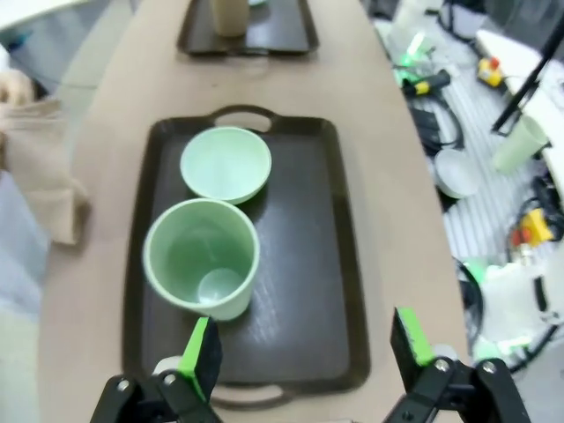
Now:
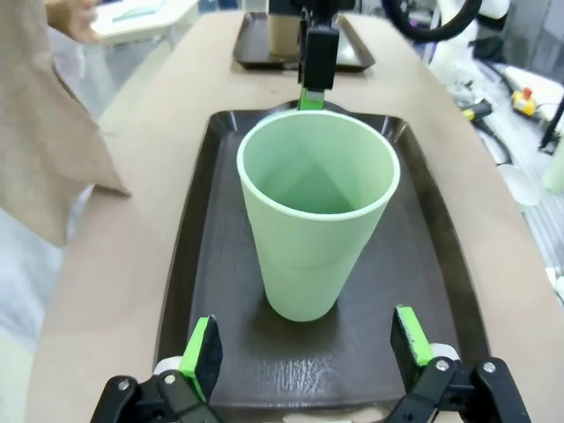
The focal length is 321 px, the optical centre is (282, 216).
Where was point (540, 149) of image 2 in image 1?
[496, 128]
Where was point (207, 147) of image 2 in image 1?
[149, 160]
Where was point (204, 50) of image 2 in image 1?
[154, 31]
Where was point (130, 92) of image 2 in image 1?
[97, 40]
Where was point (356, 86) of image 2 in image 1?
[297, 74]
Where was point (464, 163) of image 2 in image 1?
[392, 163]
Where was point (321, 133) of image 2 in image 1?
[211, 212]
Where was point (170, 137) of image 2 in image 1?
[119, 144]
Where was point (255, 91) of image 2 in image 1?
[197, 85]
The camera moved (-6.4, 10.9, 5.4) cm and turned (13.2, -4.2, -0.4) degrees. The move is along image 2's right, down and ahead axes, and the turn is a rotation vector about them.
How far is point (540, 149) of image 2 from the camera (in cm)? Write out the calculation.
Match in image 1: (496, 128)
Lens distortion: too large to triangulate
Depth ≈ 59.9 cm
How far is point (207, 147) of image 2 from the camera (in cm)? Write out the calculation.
Match in image 1: (149, 160)
Lens distortion: too large to triangulate
Depth ≈ 39.9 cm
